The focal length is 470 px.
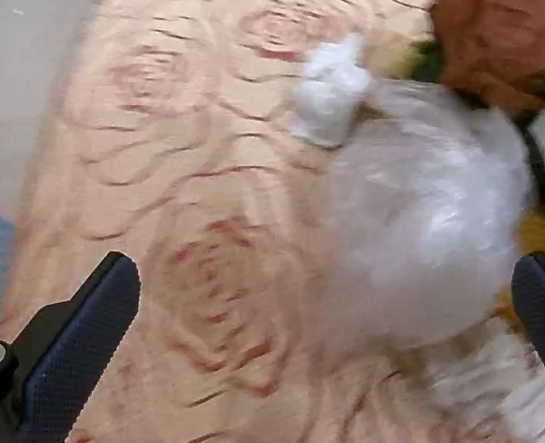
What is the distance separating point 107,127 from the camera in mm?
254

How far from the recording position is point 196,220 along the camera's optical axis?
220 mm

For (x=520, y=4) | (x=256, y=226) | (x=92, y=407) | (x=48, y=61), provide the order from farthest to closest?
1. (x=48, y=61)
2. (x=256, y=226)
3. (x=92, y=407)
4. (x=520, y=4)

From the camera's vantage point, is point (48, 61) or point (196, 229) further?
point (48, 61)

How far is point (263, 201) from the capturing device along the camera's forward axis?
0.223m

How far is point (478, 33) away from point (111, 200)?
185mm

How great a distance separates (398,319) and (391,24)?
220mm

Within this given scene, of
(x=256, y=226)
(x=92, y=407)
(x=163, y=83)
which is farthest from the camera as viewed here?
(x=163, y=83)

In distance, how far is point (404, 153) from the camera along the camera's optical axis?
0.161 meters

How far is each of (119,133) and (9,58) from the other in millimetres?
932

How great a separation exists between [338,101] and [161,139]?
3.82 inches

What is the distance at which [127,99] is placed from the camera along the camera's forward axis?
0.869ft

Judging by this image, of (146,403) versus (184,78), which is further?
(184,78)

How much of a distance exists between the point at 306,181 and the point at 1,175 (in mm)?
739

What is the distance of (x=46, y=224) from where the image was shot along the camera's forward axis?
221 mm

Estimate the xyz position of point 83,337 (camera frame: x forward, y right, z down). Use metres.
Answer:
(0.089, -0.038, 0.025)

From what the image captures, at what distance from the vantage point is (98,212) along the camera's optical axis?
22.3cm

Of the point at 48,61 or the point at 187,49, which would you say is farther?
the point at 48,61

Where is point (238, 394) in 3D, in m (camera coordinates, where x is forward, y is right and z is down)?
(0.177, -0.014, 0.069)

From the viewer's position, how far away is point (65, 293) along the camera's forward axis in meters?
0.200

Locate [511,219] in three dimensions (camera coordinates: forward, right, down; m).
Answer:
(0.151, 0.083, 0.002)

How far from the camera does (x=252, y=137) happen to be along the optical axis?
245mm

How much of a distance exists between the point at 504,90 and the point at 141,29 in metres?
0.244
